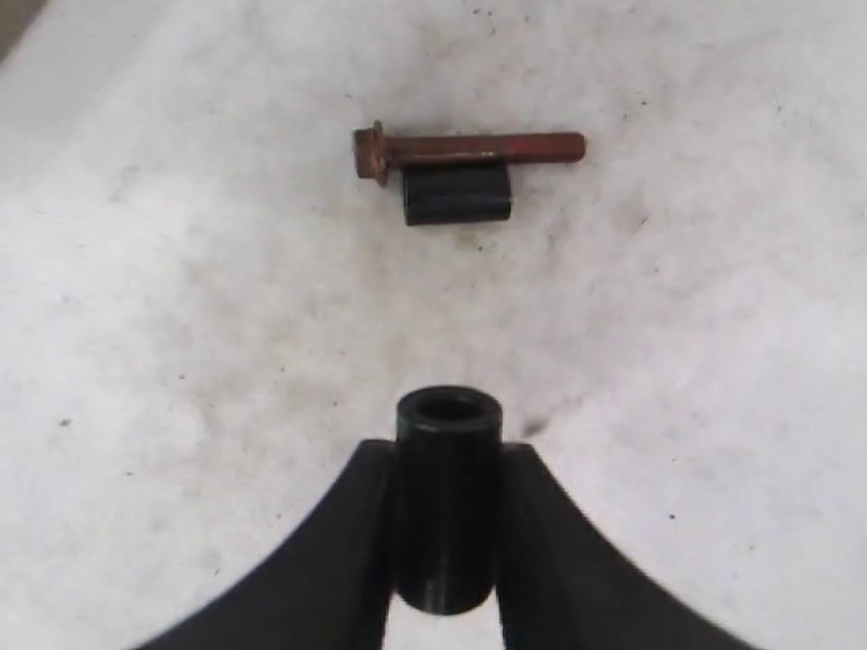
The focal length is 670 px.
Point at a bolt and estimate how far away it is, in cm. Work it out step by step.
Position in the image: (381, 152)
Endpoints: (355, 152), (541, 162)
Size in the image = √((541 − 355)² + (162 − 152)²) = 186 px
True size ≈ 7.5 cm
Depth = focal length × true size / size in the image = 670 × 7.5 / 186 = 27.0 cm
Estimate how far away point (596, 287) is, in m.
0.277
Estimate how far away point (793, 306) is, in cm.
27.8
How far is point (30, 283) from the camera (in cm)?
27.3
